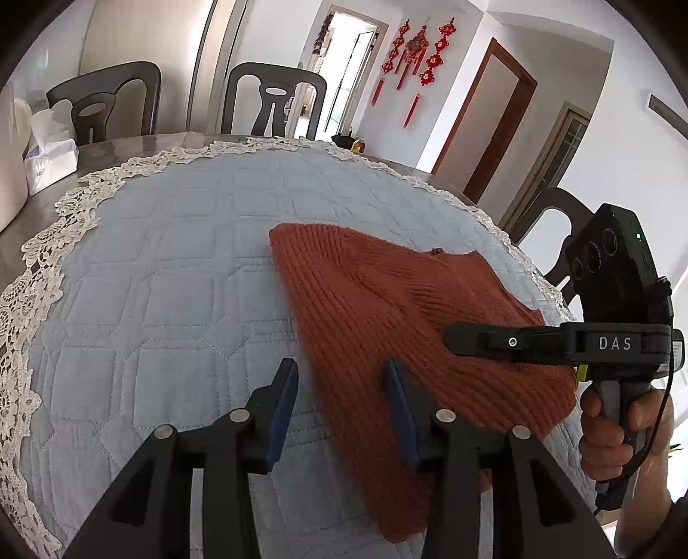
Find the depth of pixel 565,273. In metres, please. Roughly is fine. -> 0.46 metres
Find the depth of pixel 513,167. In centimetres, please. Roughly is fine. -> 216 centimetres
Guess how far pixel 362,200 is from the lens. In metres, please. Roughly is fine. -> 0.32 metres
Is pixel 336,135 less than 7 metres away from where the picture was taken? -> Yes
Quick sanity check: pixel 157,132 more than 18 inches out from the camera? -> Yes
